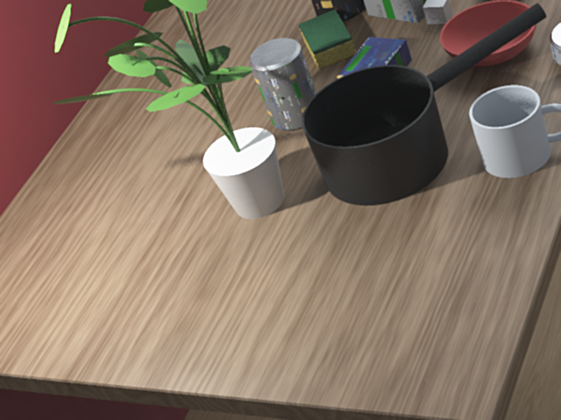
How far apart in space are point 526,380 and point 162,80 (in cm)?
90.2

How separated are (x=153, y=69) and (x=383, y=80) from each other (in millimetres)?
345

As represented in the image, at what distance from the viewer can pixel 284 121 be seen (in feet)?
6.004

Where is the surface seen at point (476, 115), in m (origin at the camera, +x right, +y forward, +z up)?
(0.240, 1.633, 0.117)

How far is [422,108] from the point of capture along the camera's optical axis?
5.669 ft

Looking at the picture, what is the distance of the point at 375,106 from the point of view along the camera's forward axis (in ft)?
5.775

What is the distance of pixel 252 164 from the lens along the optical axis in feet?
5.434

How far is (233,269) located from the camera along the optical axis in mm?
1649

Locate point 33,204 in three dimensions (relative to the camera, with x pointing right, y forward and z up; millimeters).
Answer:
(-353, 1901, 8)

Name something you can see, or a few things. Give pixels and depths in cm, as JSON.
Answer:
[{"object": "block", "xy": [437, 11], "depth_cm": 192.3}, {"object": "pot", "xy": [385, 114], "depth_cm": 176.7}]

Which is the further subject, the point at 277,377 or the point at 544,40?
the point at 544,40

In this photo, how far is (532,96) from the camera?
161.6 centimetres

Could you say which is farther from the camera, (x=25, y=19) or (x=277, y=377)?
(x=25, y=19)

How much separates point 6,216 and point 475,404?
0.820 meters

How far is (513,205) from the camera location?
158.0 cm

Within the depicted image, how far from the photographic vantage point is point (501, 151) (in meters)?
1.597

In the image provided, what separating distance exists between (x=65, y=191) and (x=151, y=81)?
10.23 inches

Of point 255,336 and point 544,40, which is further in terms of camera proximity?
point 544,40
